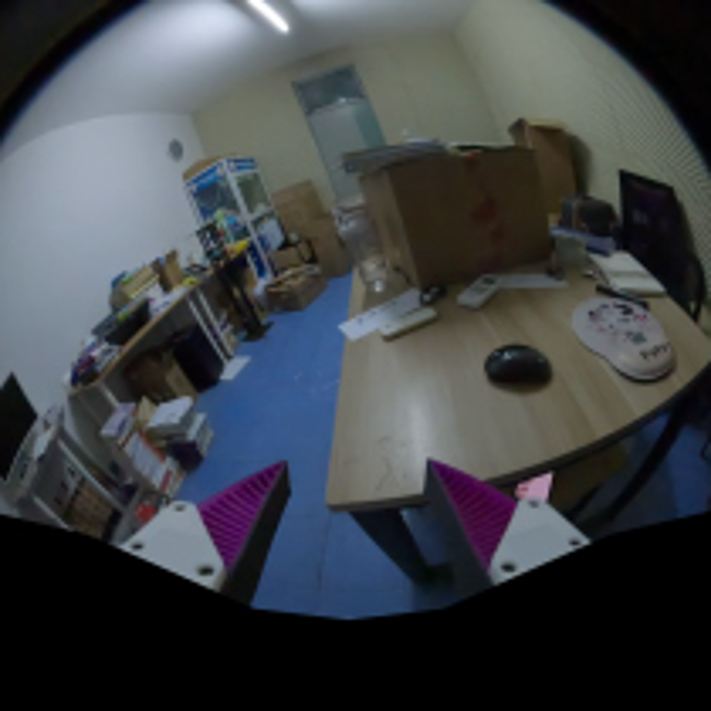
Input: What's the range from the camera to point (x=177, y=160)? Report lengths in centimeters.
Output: 258.9 cm
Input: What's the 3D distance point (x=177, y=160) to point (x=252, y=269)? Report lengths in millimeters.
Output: 1923 mm
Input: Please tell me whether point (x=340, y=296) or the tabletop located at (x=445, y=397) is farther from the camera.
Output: point (x=340, y=296)
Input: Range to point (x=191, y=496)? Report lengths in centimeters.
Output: 126.7 cm
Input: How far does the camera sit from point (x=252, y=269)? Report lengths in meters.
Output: 3.014 m
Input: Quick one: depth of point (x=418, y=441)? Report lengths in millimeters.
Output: 362 mm
